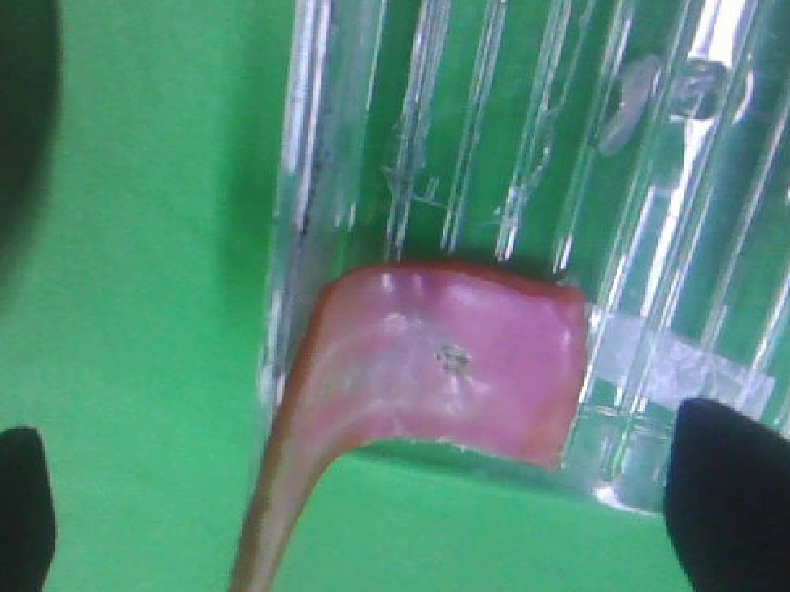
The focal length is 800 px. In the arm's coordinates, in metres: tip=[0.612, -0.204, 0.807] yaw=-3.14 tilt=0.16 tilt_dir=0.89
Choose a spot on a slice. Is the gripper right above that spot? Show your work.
Slice: at (437, 352)
Going straight down, the gripper lands at: (363, 317)
Offset right in the picture ≈ 0.015 m
Offset up in the picture ≈ -0.009 m
Picture right, in the arm's axes = (cos(yaw), sin(yaw)) = (cos(-3.14), sin(-3.14)) = (-1.000, -0.002)
Picture up, in the arm's axes = (-sin(yaw), cos(yaw)) = (0.002, -1.000)
Move = offset right × picture right + offset up × picture up = 0.015 × (-1.000, -0.002) + (-0.009) × (0.002, -1.000) = (-0.015, 0.009) m
New position = tip + move = (0.612, -0.204) + (-0.015, 0.009) = (0.597, -0.195) m
Distance to move = √((-0.015)² + 0.009²) = 0.017 m
Lined up (within 0.02 m)? 0.017 < 0.02, so yes
